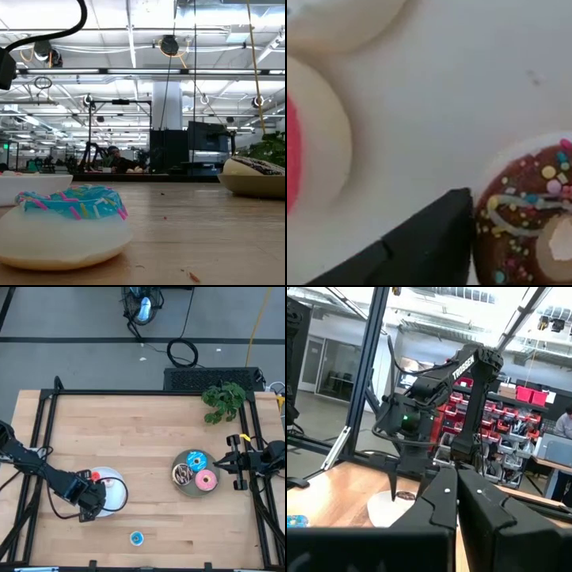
Query: Let me know whether the point at (358, 8) is farther from the camera than 4.8 cm. (Y/N)
Result: Y.
Query: For the point at (338, 117) and the point at (531, 230), whose distance to the camera is larger?
Result: The point at (338, 117).
Query: i need the depth for the brown sprinkled donut located at (567, 246)
Result: 9.0 cm.
Query: How far away does the point at (450, 47) sit from the point where this was shot?
Result: 11.0 cm.
Query: Camera-to-point at (291, 229) range?
Result: 13.5 cm.
Query: How far apart, point to point, are the point at (450, 47) and the brown sprinkled donut located at (567, 246)?
Result: 5.6 cm.
